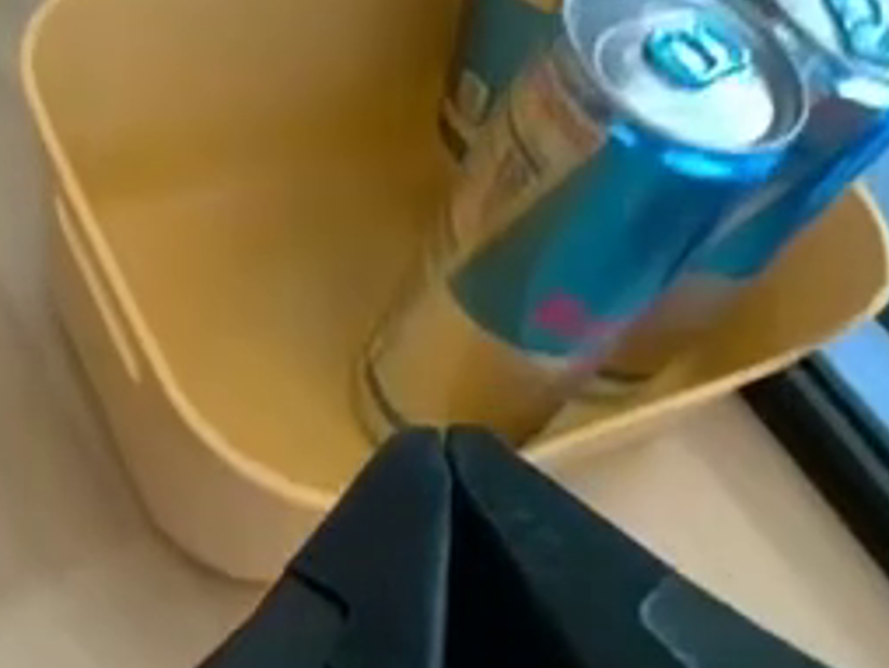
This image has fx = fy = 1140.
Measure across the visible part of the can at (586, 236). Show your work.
Physical size: about 5.0 cm
Opposite edges: (468, 164), (668, 287)
Apparent size = sqrt((668 - 468)^2 + (287 - 164)^2) = 235 px
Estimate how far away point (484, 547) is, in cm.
8.6
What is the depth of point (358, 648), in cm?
6.6
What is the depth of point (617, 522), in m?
0.320
